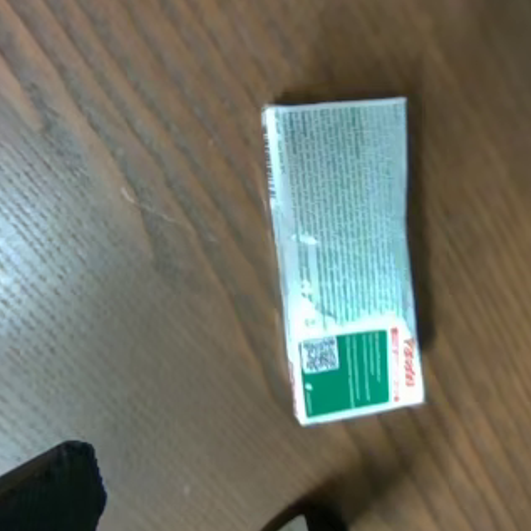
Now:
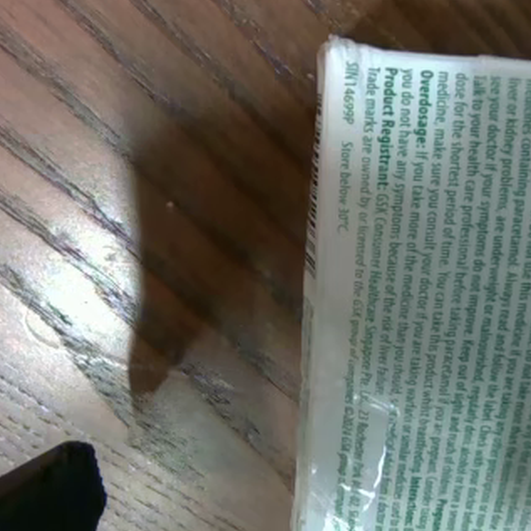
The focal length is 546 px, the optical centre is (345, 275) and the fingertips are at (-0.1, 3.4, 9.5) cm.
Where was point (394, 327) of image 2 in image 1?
[310, 206]
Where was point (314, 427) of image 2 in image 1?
[286, 260]
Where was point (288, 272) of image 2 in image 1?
[259, 186]
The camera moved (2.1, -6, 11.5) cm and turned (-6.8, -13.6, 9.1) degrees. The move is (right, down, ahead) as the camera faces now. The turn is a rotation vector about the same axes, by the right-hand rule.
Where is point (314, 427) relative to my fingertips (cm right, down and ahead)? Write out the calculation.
In image 1: (286, 260)
Lens distortion: small
Corrected for the turn = (286, 260) rotated by (6.8, 13.6, -9.1) degrees = (409, 194)
Disparity in y = 194 - 427 = -233 px
Pixels from centre = 194 - 275 = -81 px
Depth = (focal length * move down - pixels from centre * move ahead) / disparity = (546 * (-6) - (-81) * 11.5) / (-233) = (-3276 - (-931.5)) / (-233) = -2344.5 / (-233) = 10.1 cm
Right of the camera = (x - centre x) * depth / focal length = (314 - 345) * 10.1 / 546 = -0.6 cm
Down from the camera = (y - centre y) * depth / focal length = (427 - 275) * 10.1 / 546 = 2.8 cm
Offset = (right, down, depth) - fingertips = (-0.6, 2.8, 10.1) - (-0.1, 3.4, 9.5) = (-0.5, -0.6, 0.6) cm
Between the fingers? maybe
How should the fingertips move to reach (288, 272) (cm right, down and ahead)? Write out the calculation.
In image 1: (259, 186)
Lens distortion: small
Corrected for the turn = (259, 186) rotated by (6.8, 13.6, -9.1) degrees = (370, 124)
Disparity in y = 124 - 272 = -148 px
Pixels from centre = 124 - 275 = -151 px
Depth = (focal length * move down - pixels from centre * move ahead) / disparity = (546 * (-6) - (-151) * 11.5) / (-148) = (-3276 - (-1736.5)) / (-148) = -1539.5 / (-148) = 10.4 cm
Right of the camera = (x - centre x) * depth / focal length = (288 - 345) * 10.4 / 546 = -1.1 cm
Down from the camera = (y - centre y) * depth / focal length = (272 - 275) * 10.4 / 546 = -0.1 cm
Offset = (right, down, depth) - fingertips = (-1.1, -0.1, 10.4) - (-0.1, 3.4, 9.5) = (-1.0, -3.5, 0.9) cm
Between the fingers? no
